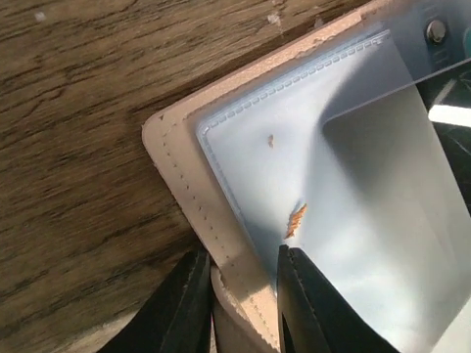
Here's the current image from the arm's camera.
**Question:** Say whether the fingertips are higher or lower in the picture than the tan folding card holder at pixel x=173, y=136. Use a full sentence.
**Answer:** In the picture, the fingertips appear lower than the tan folding card holder at pixel x=173, y=136.

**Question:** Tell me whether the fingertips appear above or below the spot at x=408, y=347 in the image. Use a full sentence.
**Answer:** In the image, the fingertips are above the spot at x=408, y=347.

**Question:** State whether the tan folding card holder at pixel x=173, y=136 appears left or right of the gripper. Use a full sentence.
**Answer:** Relative to the end effector, the tan folding card holder falls on the left.

